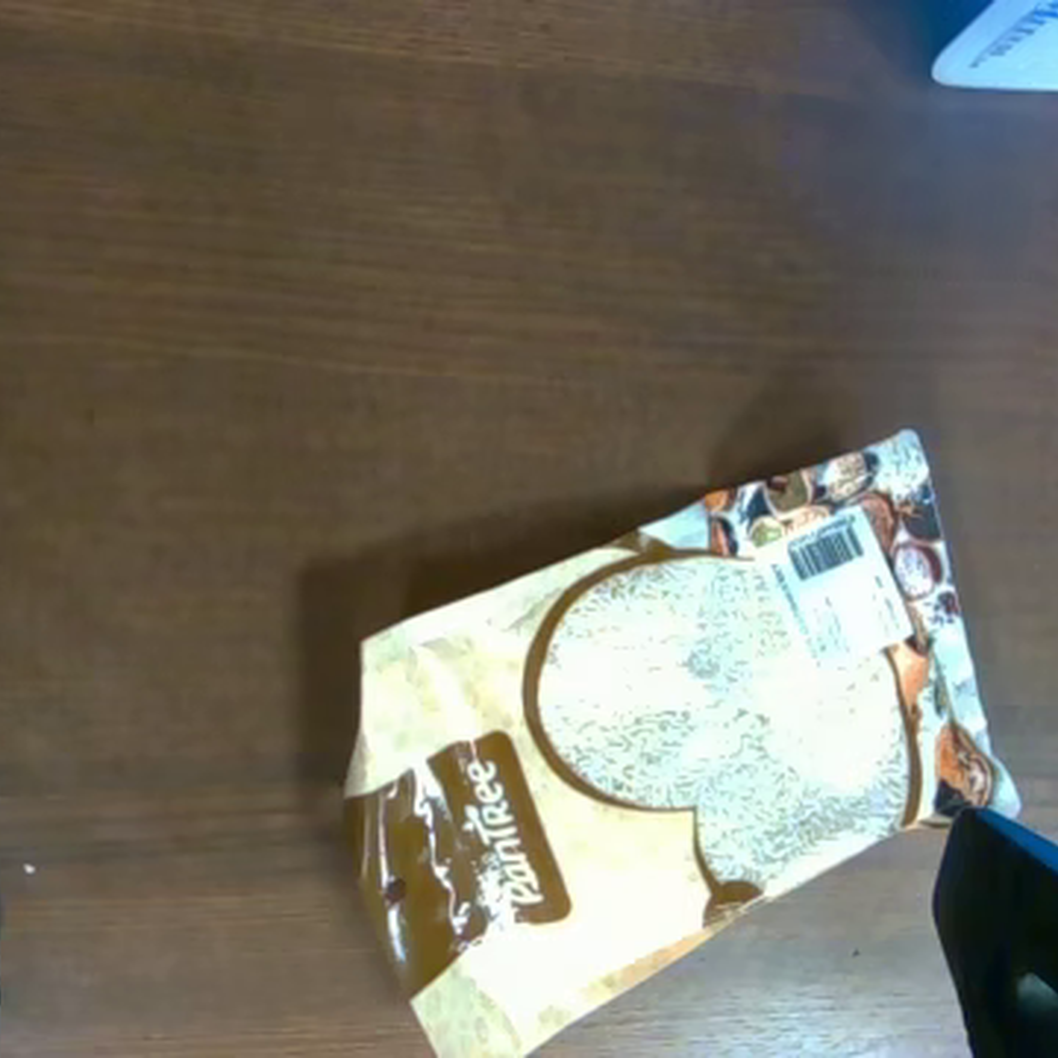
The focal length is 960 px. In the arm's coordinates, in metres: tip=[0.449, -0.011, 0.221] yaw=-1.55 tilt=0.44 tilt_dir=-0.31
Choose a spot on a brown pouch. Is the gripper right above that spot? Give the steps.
Brown pouch: pixel (677, 718)
Going straight down, the gripper lands at: (366, 603)
Gap right in the image ~ 0.105 m
Gap up in the image ~ -0.038 m
Image right, in the arm's axes = (cos(yaw), sin(yaw)) = (cos(-1.55), sin(-1.55)) = (0.021, -1.000)
Image up, in the arm's axes = (-sin(yaw), cos(yaw)) = (1.000, 0.021)
Move = gap right * image right + gap up * image up = 0.105 * (0.021, -1.000) + (-0.038) * (1.000, 0.021) = (-0.036, -0.106) m
New position = tip + move = (0.449, -0.011) + (-0.036, -0.106) = (0.413, -0.117) m
Distance to move = sqrt((-0.036)**2 + (-0.106)**2) = 0.112 m
Lined up (within 0.02 m)? 0.112 >= 0.02, so no
